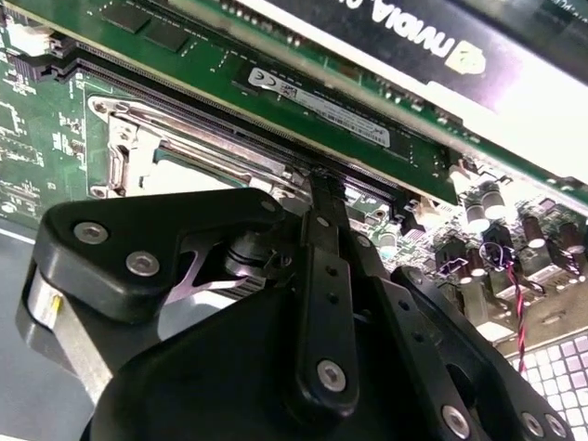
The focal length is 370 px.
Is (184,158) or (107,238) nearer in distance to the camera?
(107,238)

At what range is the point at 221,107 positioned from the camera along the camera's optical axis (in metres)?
0.133

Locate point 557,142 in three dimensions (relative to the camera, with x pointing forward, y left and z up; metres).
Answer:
(0.051, -0.037, 0.011)

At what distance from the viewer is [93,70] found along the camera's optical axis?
130mm

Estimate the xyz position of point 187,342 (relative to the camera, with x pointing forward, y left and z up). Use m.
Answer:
(0.064, 0.019, -0.021)

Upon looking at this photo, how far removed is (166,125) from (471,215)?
0.130 metres

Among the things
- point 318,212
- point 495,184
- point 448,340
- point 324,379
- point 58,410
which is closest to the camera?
point 324,379

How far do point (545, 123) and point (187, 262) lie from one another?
3.16 inches

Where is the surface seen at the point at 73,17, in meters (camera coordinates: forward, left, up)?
(0.093, 0.056, 0.052)

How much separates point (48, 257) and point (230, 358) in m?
0.039

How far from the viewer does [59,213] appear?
7.2cm

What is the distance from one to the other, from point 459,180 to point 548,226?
6.6 centimetres

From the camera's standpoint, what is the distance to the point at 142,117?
14.4cm

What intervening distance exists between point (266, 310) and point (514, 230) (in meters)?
0.133

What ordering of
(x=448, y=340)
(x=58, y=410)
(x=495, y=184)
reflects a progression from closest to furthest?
(x=448, y=340) < (x=495, y=184) < (x=58, y=410)

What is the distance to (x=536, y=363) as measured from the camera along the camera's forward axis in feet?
0.529

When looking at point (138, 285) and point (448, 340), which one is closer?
point (138, 285)

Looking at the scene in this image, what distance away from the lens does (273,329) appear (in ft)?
0.247

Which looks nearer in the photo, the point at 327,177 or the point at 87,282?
the point at 87,282

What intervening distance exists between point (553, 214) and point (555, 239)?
0.016m

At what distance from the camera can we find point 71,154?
0.558ft

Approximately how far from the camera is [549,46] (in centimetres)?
4.5

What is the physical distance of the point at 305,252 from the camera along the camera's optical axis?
95 millimetres
